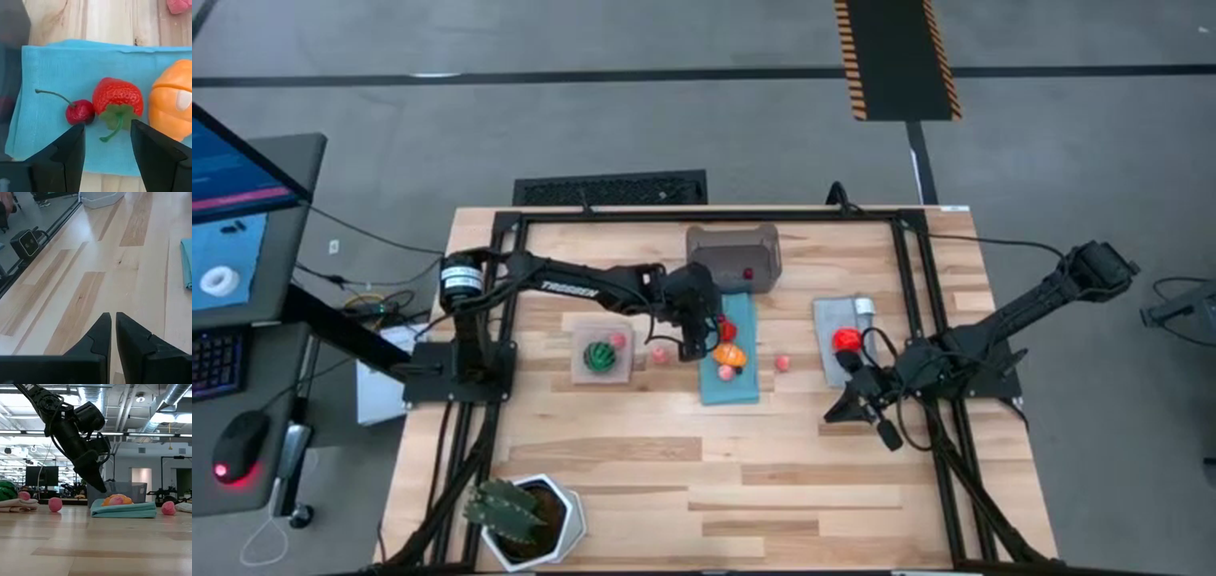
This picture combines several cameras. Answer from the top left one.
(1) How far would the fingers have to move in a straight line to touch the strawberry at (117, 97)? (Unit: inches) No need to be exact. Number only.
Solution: 1
